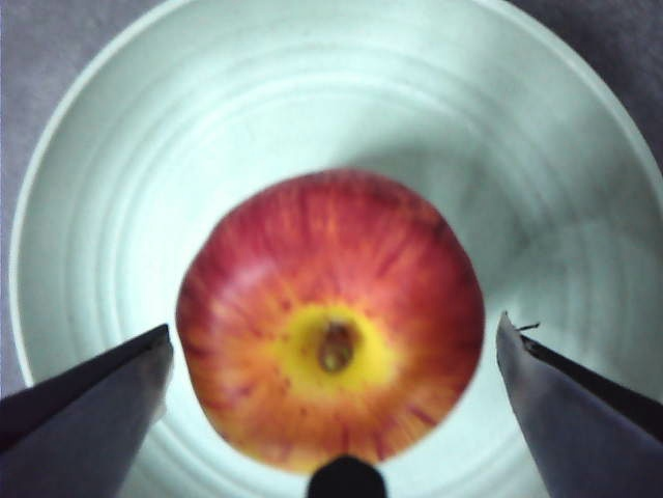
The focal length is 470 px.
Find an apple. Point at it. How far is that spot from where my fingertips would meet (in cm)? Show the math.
Where the fingertips would meet: at (339, 337), depth ≈ 13.4 cm
Apple: at (328, 342), depth ≈ 9.4 cm
Forward = object depth − fingertip depth = 9.4 − 13.4 = -4.0 cm
Right of the fingertips ≈ -0.2 cm
Down from the fingertips ≈ -0.7 cm
Straight-line distance = √(forward² + right² + down²) = √((-4.0)² + (-0.2)² + (-0.7)²) = 4.1 cm
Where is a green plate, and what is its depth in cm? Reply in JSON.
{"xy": [125, 155], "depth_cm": 15.2}
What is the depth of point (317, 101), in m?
0.15
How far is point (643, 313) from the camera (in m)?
0.13
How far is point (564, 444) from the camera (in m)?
0.10
